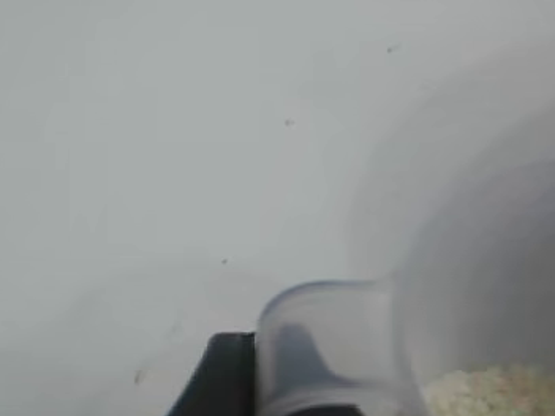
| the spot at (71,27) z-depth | 32 cm |
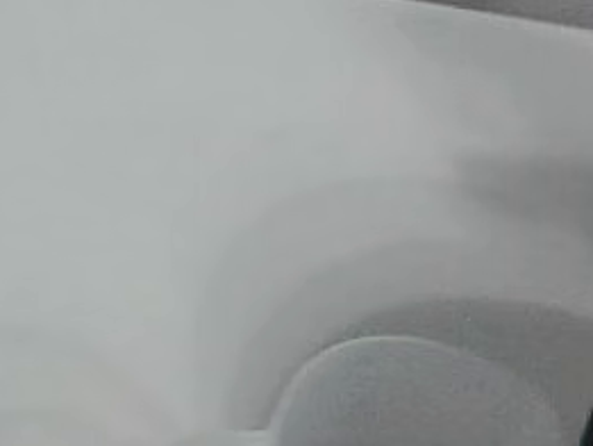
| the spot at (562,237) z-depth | 44 cm |
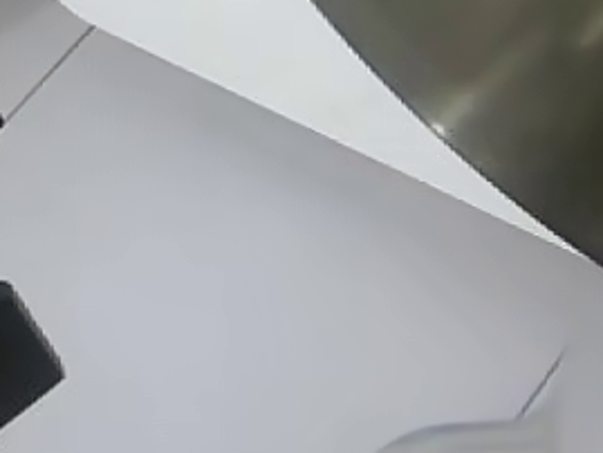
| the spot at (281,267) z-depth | 68 cm |
